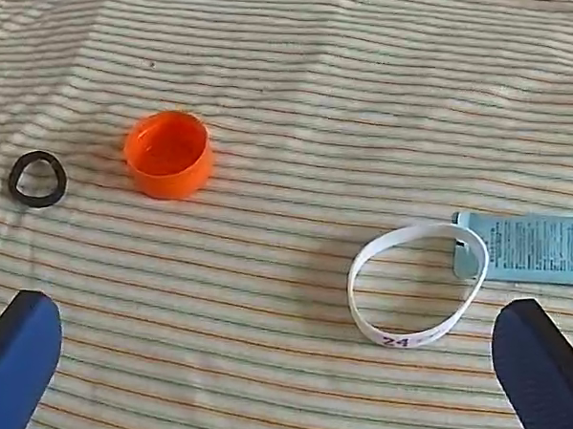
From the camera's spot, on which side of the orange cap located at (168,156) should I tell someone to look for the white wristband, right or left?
Right

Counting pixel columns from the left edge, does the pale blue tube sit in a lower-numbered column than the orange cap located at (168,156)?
No

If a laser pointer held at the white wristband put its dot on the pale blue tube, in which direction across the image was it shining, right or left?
Right

